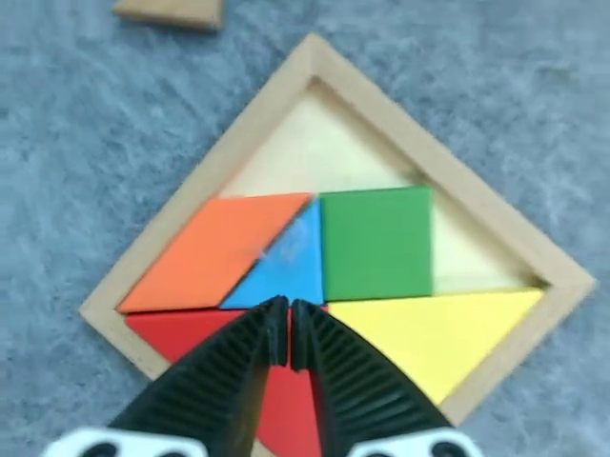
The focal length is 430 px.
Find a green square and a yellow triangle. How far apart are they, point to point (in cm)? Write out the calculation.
Green square: pixel (376, 230), depth ≈ 13.7 cm
Yellow triangle: pixel (437, 338), depth ≈ 13.8 cm
Gap in the image plane ≈ 4.0 cm
Depth gap = 13.8 − 13.7 = 0.1 cm
Distance = √(gap in the image plane² + depth gap²) = √(4.0² + 0.1²) = 4.0 cm
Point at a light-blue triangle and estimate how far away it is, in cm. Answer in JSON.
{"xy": [289, 270], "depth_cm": 13.9}
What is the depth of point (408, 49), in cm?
14.3
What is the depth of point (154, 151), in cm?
15.0
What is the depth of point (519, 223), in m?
0.136
